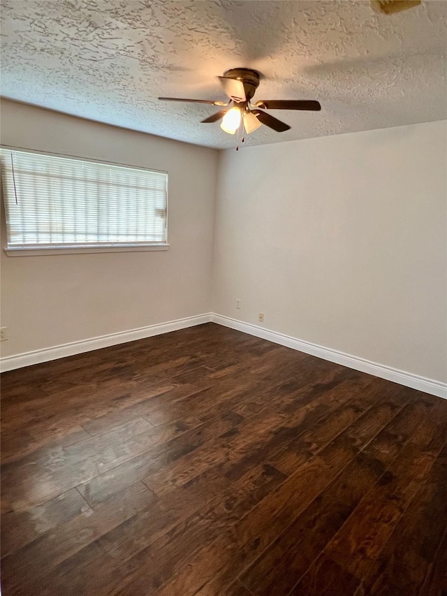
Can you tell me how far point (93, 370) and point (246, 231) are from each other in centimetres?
243

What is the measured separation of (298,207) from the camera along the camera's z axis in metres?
3.73

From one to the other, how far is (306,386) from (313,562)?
1681 millimetres

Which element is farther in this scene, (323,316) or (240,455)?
(323,316)

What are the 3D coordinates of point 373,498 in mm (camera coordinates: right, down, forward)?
(827, 1106, 1851)

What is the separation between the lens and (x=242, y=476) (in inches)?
77.5

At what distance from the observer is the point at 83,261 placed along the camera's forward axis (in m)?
3.45

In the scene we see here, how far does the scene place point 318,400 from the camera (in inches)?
112

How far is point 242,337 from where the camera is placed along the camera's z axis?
168 inches

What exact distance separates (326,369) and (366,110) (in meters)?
2.34

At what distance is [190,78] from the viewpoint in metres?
2.12

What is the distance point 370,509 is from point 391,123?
2.90 metres

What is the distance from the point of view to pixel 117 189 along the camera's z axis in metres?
3.59

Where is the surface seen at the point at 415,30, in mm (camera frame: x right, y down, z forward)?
(855, -1189, 1491)

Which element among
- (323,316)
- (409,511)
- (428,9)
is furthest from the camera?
(323,316)

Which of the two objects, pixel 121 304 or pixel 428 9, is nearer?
pixel 428 9

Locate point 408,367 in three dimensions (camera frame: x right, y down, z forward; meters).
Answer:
(1.74, 0.65, 3.14)

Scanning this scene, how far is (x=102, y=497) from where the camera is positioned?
69.9 inches

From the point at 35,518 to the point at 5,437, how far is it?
781 mm

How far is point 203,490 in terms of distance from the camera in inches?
73.0

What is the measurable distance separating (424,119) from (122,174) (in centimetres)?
286

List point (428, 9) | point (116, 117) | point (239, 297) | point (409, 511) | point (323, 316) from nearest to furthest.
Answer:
point (428, 9)
point (409, 511)
point (116, 117)
point (323, 316)
point (239, 297)

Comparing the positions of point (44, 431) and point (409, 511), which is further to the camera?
point (44, 431)
